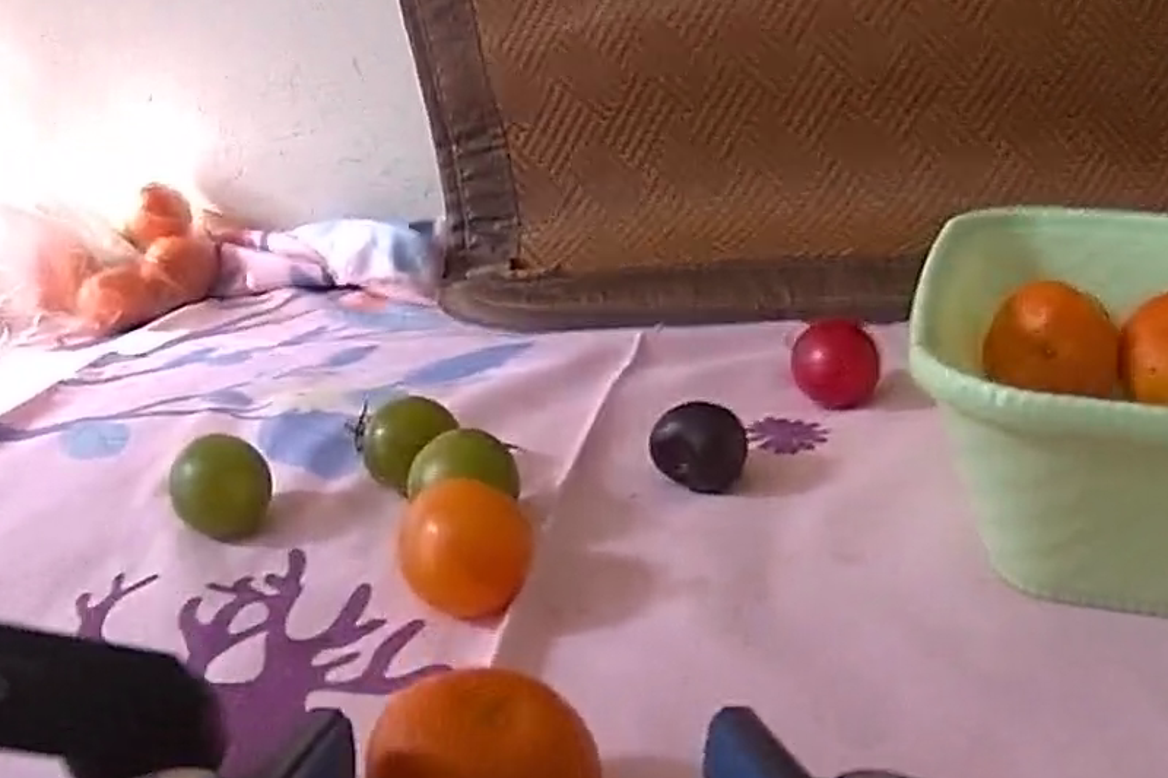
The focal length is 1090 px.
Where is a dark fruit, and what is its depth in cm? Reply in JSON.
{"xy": [698, 444], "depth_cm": 27.2}
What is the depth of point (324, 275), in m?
0.519
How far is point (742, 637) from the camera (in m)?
0.221
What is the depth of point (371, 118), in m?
0.514
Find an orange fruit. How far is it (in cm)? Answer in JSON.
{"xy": [479, 767], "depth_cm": 13.7}
